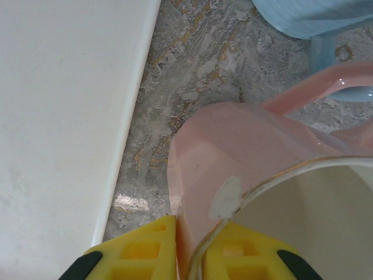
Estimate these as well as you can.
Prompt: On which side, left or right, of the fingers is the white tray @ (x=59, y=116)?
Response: left

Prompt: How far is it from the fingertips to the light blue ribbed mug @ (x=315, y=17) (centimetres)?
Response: 12.6 centimetres

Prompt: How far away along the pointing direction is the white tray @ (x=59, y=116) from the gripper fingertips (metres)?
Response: 0.083 metres

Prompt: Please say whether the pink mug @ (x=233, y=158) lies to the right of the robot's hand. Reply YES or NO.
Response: YES

